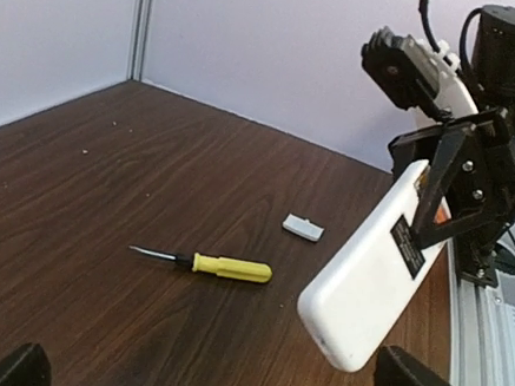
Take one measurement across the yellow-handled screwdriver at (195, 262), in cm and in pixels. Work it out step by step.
Actual span ~ 13.2 cm
Edges: (145, 254), (271, 275)
Apparent span = sqrt((271 - 145)**2 + (275 - 254)**2) = 128 px
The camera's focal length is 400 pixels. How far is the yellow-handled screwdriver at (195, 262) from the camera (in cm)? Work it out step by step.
Distance from the camera = focal length * actual span / apparent span = 400 * 13.2 / 128 = 41.2 cm
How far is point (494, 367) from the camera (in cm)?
31.6
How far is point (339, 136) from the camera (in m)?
0.77
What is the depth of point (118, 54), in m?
0.87
